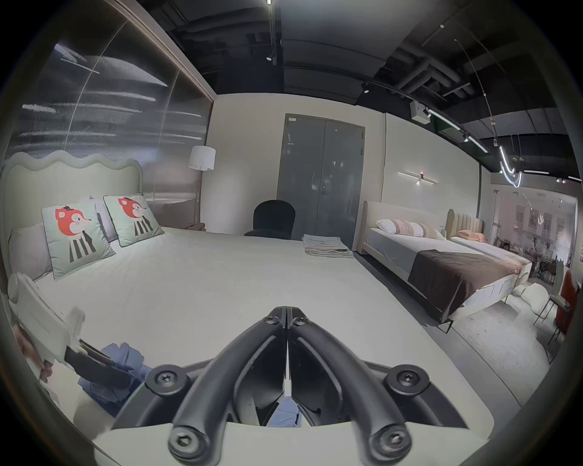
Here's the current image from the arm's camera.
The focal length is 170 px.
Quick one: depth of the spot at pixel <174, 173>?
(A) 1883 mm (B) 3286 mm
(A)
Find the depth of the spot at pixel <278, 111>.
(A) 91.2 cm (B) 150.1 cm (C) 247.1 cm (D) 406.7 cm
(C)
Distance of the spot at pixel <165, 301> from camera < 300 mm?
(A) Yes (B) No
(B)
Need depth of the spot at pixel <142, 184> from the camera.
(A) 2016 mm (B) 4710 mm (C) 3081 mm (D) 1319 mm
(D)
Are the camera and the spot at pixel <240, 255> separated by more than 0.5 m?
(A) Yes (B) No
(A)
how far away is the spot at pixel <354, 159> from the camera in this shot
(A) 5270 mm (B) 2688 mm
(B)
